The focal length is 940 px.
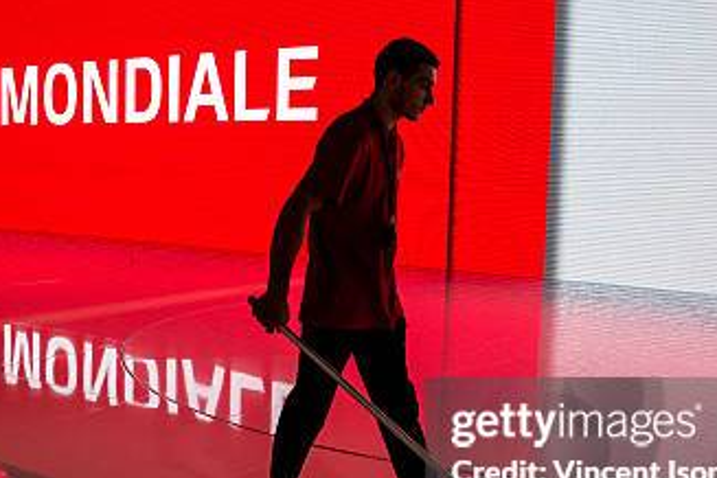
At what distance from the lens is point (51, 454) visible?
3.15m

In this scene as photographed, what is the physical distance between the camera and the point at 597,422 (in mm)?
3912

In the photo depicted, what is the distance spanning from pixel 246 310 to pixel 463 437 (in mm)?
2737

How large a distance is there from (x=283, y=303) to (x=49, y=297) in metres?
4.75

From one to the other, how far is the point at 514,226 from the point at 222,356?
387 centimetres

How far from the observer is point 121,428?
11.5ft

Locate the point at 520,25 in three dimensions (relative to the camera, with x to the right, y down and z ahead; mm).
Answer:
(1308, -1727, 7870)

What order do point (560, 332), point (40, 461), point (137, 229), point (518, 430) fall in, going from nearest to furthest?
point (40, 461), point (518, 430), point (560, 332), point (137, 229)

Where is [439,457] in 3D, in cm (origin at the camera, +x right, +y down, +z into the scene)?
(29, 78, 336)

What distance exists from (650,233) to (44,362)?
492cm

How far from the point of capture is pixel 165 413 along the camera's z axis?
12.2 ft

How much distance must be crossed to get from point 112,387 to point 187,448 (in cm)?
98

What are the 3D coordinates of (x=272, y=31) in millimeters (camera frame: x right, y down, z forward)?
(-813, -1946, 8996)

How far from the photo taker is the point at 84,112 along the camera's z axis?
34.4ft

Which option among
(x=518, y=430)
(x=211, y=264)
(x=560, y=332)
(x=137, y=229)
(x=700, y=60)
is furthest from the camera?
(x=137, y=229)

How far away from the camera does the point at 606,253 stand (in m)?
7.80

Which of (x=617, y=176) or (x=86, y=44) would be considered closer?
(x=617, y=176)

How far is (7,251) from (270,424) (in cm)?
655

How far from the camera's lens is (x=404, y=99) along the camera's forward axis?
7.65ft

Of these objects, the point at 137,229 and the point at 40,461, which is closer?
the point at 40,461

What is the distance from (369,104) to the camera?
2351mm

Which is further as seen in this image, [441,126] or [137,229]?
[137,229]

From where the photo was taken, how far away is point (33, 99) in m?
10.9
